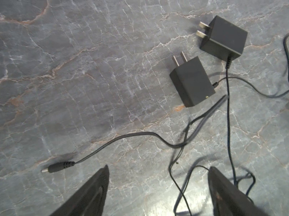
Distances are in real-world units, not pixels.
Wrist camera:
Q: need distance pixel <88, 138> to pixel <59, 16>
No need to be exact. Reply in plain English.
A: 6 inches or so.
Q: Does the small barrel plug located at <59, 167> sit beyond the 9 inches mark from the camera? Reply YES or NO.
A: NO.
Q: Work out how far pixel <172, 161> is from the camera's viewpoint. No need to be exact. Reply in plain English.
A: Around 6 inches.
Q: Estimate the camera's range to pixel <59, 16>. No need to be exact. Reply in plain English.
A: I'd say 6 inches.
